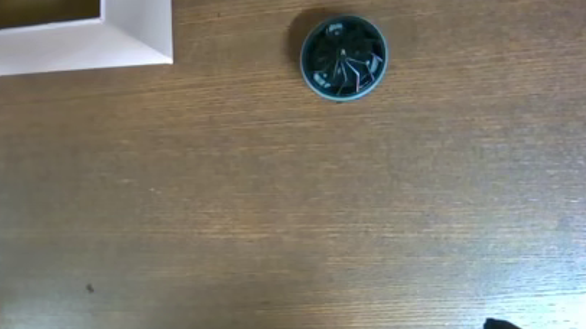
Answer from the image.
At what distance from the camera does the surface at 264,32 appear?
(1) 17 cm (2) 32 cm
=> (2)
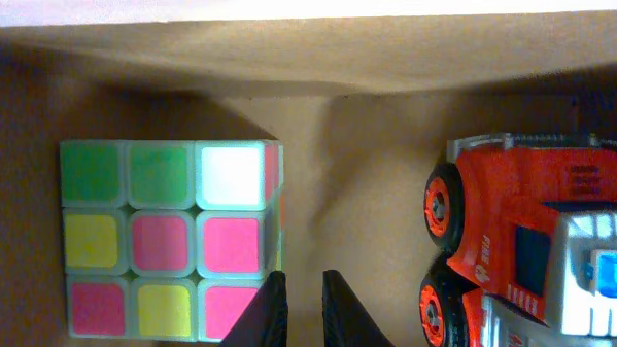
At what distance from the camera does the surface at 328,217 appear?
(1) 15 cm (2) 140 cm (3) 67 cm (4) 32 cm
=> (1)
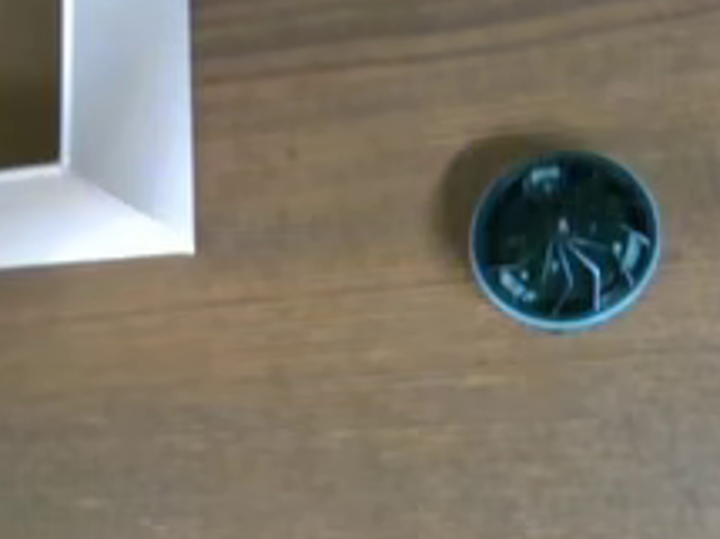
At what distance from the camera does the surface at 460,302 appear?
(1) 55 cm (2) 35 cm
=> (2)
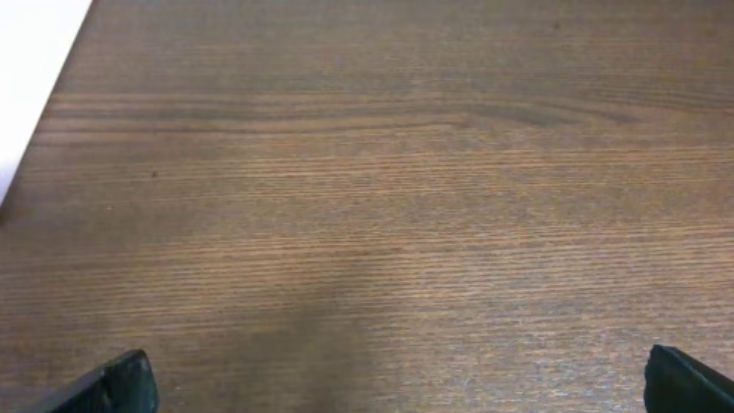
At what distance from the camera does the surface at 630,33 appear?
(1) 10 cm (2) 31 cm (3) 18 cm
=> (2)
